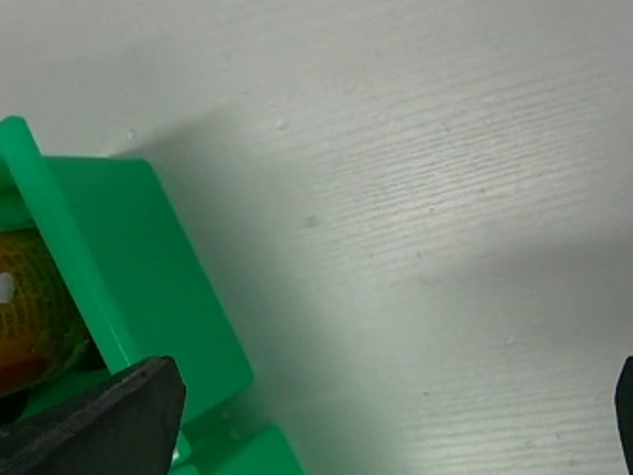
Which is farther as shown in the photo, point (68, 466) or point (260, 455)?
point (260, 455)

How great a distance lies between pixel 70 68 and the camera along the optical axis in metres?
0.321

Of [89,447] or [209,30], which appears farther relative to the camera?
[209,30]

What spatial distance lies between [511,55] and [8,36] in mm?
213

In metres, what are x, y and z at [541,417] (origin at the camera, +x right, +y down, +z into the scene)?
(0.083, 0.066, 0.264)

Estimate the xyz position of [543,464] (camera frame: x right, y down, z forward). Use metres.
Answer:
(0.085, 0.085, 0.265)

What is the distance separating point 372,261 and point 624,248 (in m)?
0.092

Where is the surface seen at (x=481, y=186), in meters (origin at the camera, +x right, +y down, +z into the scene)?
(0.060, -0.018, 0.264)

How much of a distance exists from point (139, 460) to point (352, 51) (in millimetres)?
187

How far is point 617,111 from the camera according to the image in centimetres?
24.5

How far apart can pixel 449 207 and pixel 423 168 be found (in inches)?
0.69

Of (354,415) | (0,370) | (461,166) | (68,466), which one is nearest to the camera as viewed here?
(68,466)

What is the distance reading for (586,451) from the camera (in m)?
0.259

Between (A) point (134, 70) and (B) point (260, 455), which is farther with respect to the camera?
(A) point (134, 70)

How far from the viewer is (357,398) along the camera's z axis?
0.950 feet

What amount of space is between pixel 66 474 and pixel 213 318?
19.0 cm

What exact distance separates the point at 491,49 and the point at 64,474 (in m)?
0.208

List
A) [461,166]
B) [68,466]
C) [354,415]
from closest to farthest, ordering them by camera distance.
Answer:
1. [68,466]
2. [461,166]
3. [354,415]

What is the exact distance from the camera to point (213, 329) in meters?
0.289

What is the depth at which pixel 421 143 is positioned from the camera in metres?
0.271

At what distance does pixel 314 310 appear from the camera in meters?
0.292

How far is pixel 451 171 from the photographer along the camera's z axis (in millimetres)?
267

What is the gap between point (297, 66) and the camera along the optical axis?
0.934 feet
